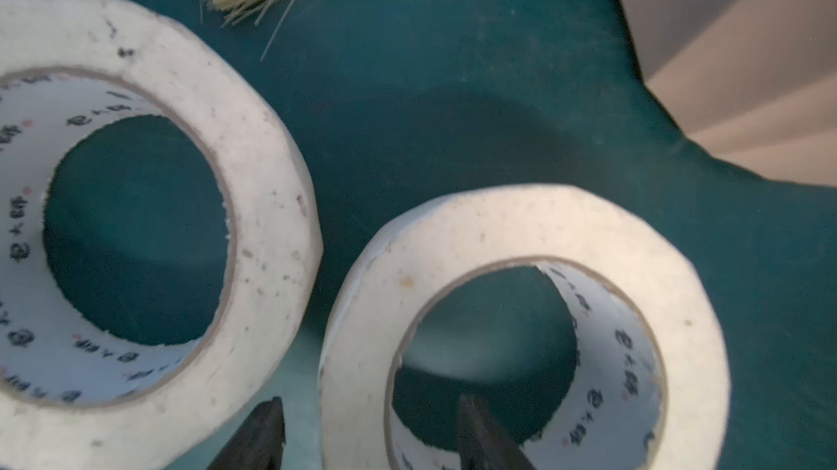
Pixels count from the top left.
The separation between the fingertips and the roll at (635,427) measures 0.080 m.
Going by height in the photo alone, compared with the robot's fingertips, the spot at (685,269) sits higher.
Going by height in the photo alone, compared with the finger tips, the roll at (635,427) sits lower.
